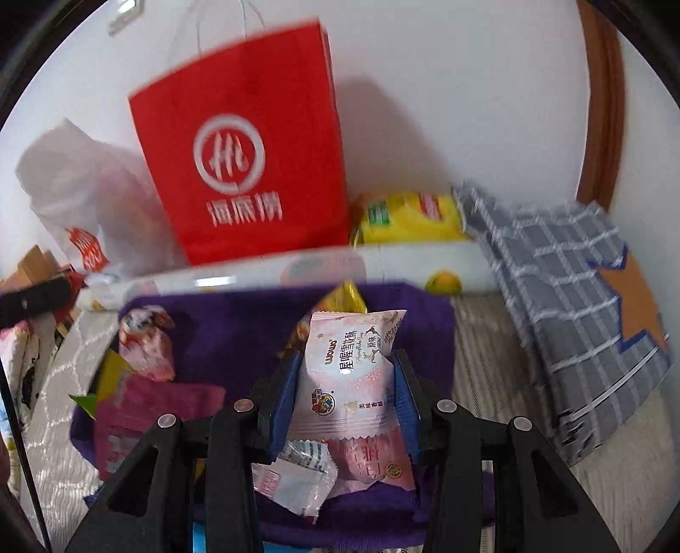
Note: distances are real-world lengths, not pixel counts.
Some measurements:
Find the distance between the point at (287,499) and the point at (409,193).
360 millimeters
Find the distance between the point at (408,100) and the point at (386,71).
51 millimeters
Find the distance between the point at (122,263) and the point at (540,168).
672 millimeters
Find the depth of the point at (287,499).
119 millimeters
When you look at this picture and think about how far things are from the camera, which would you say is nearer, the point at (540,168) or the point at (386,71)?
The point at (386,71)
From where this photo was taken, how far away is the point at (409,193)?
336 millimeters
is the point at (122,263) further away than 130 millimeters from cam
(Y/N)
Y
